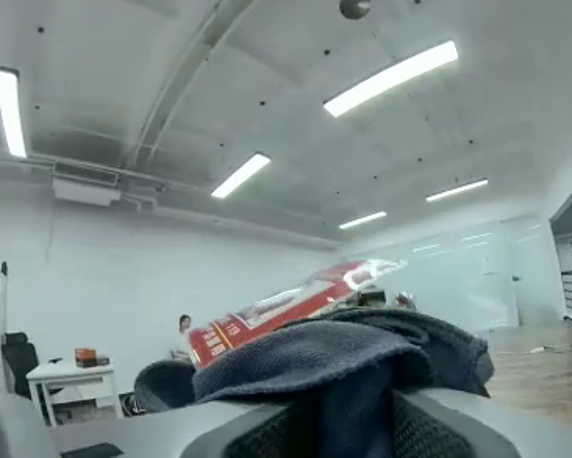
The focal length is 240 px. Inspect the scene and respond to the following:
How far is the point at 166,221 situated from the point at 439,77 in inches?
189.87

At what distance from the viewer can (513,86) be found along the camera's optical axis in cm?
218.1

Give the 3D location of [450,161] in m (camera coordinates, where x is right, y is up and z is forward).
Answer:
(3.354, 1.557, 4.159)

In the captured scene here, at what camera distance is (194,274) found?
4.309 meters

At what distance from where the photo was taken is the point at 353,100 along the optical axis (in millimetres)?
1984

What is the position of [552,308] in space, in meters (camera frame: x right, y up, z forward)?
(5.033, -1.400, 2.517)

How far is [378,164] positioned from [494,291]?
3.679 m

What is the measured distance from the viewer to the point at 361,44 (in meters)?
2.223

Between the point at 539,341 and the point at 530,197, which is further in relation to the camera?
the point at 530,197

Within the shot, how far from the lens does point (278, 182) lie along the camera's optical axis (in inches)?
201.13

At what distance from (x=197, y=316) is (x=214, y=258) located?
114.1 centimetres

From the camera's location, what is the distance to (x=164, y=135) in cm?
347.3

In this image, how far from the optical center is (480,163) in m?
4.045

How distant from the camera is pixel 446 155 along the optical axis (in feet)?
13.381

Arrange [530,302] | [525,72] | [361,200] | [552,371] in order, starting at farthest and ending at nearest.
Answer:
[361,200], [530,302], [525,72], [552,371]

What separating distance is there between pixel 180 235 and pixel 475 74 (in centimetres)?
528.0

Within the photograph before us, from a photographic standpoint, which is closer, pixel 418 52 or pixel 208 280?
pixel 418 52

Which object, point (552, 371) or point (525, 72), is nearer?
point (552, 371)

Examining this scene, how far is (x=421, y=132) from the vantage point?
3535 mm

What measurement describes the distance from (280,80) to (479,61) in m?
2.488

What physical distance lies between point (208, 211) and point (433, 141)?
429.6 cm

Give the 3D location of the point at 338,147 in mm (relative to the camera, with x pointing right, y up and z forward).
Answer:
(866, 1449, 4058)

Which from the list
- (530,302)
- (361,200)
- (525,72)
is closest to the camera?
(525,72)
